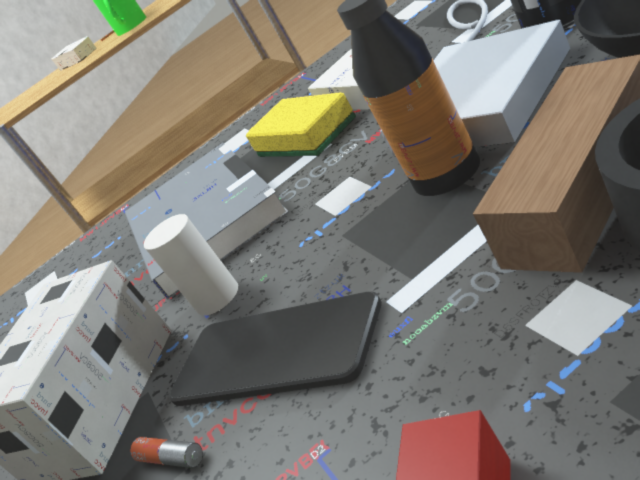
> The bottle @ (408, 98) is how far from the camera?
It's about 48 cm away.
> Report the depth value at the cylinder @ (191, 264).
53 cm from the camera.
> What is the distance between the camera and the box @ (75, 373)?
Depth: 47 cm.
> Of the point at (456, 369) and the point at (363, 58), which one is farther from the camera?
The point at (363, 58).
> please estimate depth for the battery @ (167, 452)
Roughly 43 cm.
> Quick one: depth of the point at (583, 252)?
Maybe 39 cm.
